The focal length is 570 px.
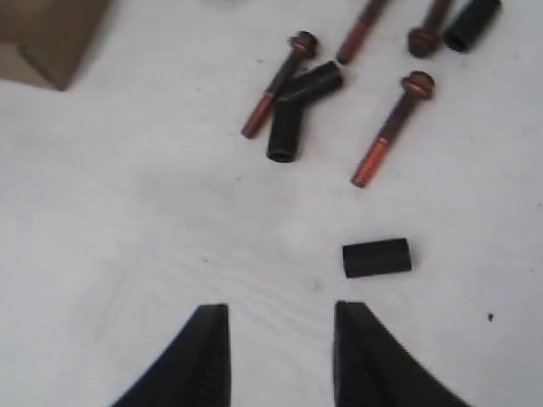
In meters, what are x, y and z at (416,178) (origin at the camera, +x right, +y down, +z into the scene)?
(0.081, -0.014, 0.318)

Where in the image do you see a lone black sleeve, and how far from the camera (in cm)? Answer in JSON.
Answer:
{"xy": [374, 258], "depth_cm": 29.5}

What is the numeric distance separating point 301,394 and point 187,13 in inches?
10.33

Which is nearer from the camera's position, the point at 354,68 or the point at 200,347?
the point at 200,347

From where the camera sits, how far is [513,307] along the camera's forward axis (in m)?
0.284

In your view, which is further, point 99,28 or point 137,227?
point 99,28

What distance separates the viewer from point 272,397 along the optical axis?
29.6 centimetres

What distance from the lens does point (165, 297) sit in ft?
1.075

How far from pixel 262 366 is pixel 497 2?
246mm

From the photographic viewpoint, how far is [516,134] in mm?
313

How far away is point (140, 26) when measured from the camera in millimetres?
398

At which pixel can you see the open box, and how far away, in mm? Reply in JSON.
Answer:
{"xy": [20, 20], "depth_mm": 422}

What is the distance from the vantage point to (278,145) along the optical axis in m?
0.326

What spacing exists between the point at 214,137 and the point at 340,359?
263 millimetres

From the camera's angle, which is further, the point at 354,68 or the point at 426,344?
the point at 354,68

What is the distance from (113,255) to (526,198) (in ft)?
0.775

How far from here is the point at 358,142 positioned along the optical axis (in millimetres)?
333

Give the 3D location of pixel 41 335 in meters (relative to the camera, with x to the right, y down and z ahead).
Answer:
(-0.134, 0.077, 0.337)

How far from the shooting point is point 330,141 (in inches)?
13.26
